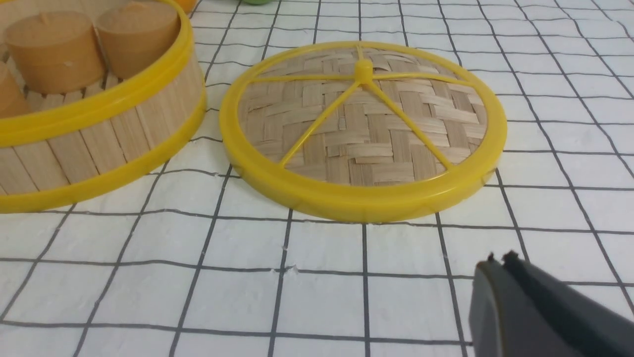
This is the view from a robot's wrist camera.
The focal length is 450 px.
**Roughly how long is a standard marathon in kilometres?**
About 42 kilometres

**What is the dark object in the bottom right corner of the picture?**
Part of the gripper, it seems

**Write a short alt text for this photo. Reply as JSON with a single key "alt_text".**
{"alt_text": "A round woven lid with a yellow rim lying on a white cloth with a black grid, next to a round steamer basket"}

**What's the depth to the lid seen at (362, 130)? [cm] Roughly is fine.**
33

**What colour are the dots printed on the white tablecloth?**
There are no dots; it has black grid lines.

